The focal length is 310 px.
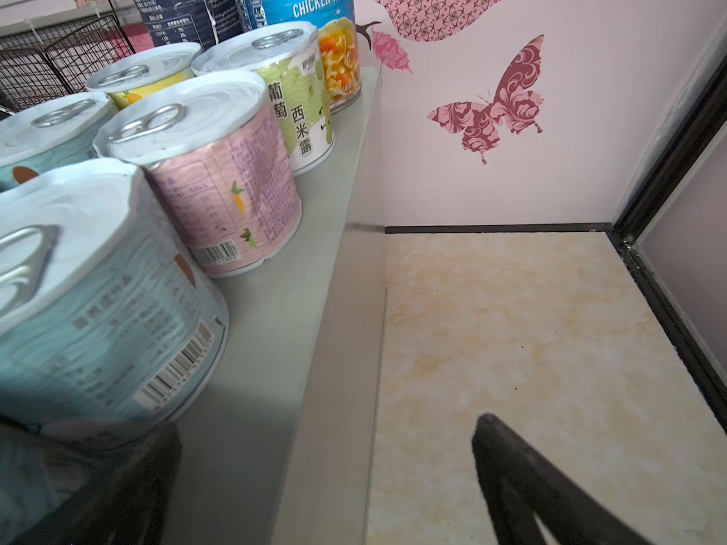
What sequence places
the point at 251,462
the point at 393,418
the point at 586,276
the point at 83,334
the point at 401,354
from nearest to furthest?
the point at 83,334, the point at 251,462, the point at 393,418, the point at 401,354, the point at 586,276

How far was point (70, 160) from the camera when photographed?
12.1 cm

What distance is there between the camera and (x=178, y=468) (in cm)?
9.3

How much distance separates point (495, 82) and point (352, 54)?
375 millimetres

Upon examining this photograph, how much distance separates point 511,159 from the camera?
0.589 meters

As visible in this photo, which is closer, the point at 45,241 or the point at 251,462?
the point at 45,241

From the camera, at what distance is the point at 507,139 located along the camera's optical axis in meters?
0.567

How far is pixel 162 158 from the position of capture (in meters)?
0.096

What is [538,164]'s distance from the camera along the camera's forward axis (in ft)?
1.948

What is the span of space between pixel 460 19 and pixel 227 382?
1.753 feet

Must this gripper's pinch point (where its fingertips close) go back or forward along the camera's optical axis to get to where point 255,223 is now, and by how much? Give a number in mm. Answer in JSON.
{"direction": "forward", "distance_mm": 33}

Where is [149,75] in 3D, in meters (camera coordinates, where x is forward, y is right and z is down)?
(0.167, -0.131, -0.113)

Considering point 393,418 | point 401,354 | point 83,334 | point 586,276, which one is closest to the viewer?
point 83,334

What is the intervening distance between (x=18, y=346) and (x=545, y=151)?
68.4 cm

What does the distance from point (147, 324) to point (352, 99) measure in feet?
0.728

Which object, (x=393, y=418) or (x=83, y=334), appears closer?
(x=83, y=334)

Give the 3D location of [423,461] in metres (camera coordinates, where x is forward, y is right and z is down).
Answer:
(0.401, 0.070, 0.218)

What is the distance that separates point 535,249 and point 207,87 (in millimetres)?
603

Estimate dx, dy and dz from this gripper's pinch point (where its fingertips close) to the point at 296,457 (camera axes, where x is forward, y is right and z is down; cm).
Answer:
(0.4, -0.9, 1.0)

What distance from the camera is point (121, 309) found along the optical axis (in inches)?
2.91

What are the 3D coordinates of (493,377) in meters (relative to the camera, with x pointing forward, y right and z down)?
(0.462, 0.177, 0.136)

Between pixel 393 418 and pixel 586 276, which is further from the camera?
pixel 586 276

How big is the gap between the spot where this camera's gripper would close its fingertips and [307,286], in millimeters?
57

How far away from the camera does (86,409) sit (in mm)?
78

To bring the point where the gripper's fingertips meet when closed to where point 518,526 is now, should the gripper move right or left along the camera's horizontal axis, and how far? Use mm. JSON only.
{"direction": "right", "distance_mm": 52}

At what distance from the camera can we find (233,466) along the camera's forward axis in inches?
3.65

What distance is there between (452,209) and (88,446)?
657 millimetres
